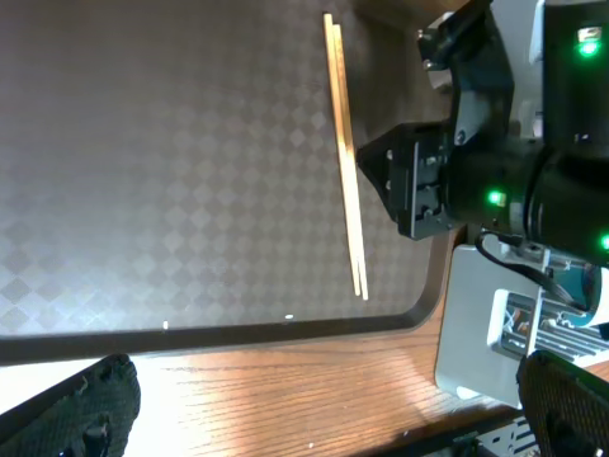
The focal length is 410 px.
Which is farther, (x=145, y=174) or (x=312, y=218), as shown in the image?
(x=312, y=218)

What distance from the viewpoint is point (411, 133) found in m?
0.246

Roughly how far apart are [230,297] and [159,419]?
0.334 feet

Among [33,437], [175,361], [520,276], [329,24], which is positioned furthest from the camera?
[520,276]

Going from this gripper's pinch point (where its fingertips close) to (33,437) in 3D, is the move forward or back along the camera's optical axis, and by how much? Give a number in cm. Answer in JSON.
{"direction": "back", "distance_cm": 2.6}

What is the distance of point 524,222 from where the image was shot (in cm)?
21.2

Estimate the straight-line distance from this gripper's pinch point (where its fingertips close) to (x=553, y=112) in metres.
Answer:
0.160

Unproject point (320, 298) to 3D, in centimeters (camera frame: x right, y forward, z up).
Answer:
(1.4, 36.4, -6.2)

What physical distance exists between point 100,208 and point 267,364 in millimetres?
179

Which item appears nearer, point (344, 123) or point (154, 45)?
point (154, 45)

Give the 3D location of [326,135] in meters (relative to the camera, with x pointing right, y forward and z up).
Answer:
(0.019, 0.346, 0.078)

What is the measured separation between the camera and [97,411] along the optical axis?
8.5cm

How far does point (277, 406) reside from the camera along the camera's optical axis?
359 mm

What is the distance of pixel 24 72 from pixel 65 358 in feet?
0.568

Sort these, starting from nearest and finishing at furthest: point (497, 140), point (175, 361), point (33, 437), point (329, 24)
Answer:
point (33, 437) < point (497, 140) < point (175, 361) < point (329, 24)

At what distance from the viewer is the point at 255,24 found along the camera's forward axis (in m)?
0.304

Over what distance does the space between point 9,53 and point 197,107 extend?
0.348 ft

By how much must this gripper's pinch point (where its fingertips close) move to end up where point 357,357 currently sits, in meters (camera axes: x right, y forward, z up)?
(0.047, 0.302, -0.091)

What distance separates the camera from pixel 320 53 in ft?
1.095

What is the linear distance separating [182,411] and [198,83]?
242 millimetres

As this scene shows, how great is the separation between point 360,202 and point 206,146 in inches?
5.79

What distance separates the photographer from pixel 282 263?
341 mm

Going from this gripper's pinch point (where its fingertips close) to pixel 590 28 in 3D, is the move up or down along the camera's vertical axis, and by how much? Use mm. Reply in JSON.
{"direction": "up", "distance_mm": 109}

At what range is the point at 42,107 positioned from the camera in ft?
0.812

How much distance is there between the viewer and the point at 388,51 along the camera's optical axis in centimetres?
36.7

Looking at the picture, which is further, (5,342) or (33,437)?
(5,342)

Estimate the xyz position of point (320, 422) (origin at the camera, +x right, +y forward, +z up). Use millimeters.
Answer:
(15, 385, -182)
